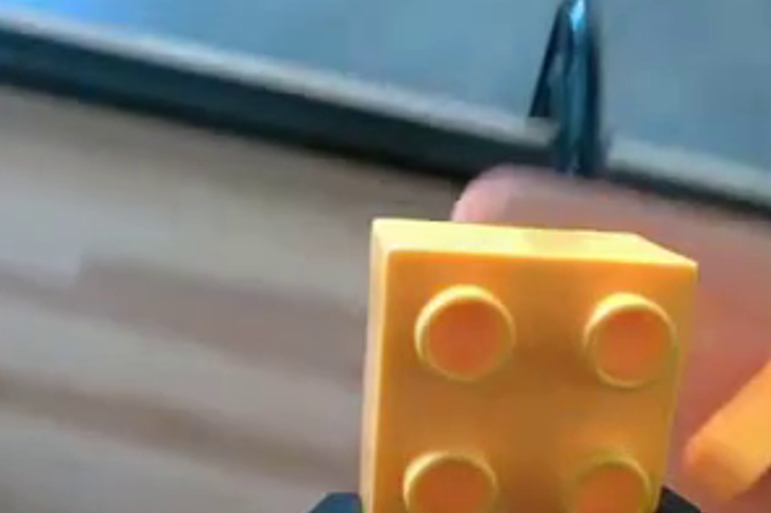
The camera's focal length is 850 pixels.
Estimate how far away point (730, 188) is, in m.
0.348
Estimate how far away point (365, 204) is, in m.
0.362
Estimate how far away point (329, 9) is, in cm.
141.3
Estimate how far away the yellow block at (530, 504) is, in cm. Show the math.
Physical size: about 3.1 cm
Edges: (359, 497), (653, 510)
Apparent size = sqrt((653 - 359)^2 + (510 - 497)^2) = 294 px
Distance from the camera = focal length * physical size / apparent size = 850 * 3.1 / 294 = 9.0 cm
